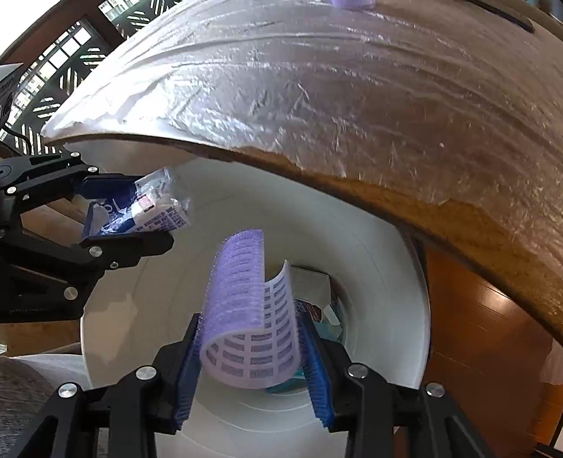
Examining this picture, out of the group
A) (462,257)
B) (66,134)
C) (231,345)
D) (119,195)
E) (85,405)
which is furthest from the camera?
(66,134)

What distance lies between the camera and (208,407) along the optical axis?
0.754ft

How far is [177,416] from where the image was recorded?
0.059m

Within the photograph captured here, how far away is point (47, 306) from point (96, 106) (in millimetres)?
213

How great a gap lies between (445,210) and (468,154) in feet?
0.097

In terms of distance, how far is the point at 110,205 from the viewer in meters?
0.139

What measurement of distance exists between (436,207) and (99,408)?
12.7cm

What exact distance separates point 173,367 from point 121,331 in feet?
0.568

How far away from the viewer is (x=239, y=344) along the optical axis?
0.346 ft

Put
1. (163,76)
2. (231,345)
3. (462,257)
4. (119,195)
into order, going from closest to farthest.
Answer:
(462,257) < (231,345) < (119,195) < (163,76)

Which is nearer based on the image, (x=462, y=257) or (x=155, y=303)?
(x=462, y=257)

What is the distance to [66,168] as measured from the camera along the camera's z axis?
129 millimetres

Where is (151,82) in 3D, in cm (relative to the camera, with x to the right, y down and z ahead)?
(-9.9, -12.2, 17.5)

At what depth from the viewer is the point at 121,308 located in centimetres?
20.9

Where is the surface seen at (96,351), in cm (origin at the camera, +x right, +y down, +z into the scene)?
(-15.3, 9.9, 16.8)

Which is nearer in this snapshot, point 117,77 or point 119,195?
point 119,195

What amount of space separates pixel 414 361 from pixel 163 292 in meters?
0.236

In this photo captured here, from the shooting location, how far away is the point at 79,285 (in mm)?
94

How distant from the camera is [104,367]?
6.55 inches

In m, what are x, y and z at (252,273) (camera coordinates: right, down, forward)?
(-0.011, 0.017, 0.104)

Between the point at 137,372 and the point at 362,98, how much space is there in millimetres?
138

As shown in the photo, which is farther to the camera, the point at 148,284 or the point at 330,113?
the point at 148,284

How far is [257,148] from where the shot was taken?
0.366 ft
